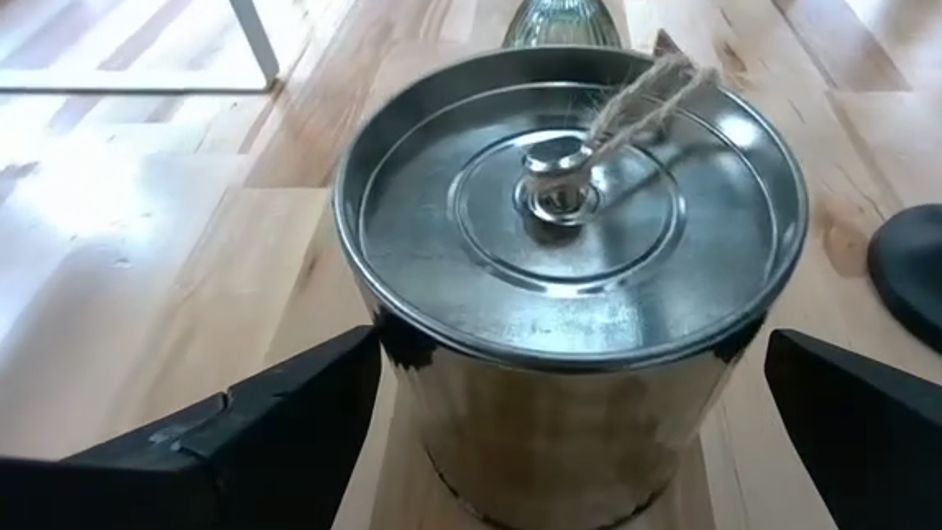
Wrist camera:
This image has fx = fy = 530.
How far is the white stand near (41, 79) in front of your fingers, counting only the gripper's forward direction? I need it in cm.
19.4 centimetres
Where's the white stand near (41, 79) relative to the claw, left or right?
left
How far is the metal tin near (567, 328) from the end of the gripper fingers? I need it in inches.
1.4 inches
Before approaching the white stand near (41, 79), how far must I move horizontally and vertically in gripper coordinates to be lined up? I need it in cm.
left by 26.4 centimetres, up by 5.5 centimetres
